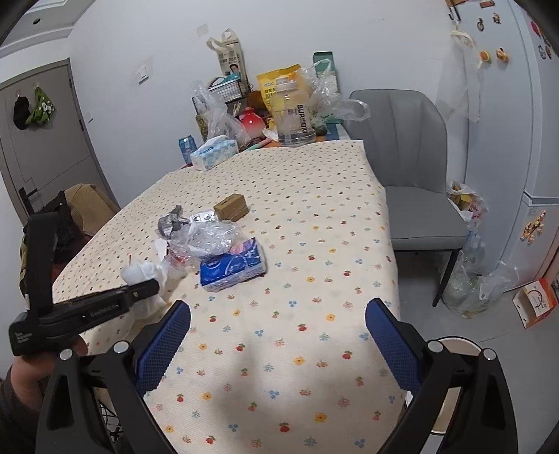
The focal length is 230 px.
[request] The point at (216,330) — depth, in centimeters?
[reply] 19.1 cm.
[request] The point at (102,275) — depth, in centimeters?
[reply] 30.8 cm.
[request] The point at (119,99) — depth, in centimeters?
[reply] 108.8 cm.
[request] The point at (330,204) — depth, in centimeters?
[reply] 33.5 cm.
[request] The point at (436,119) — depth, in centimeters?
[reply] 71.2 cm.
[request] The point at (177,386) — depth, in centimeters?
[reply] 14.3 cm.
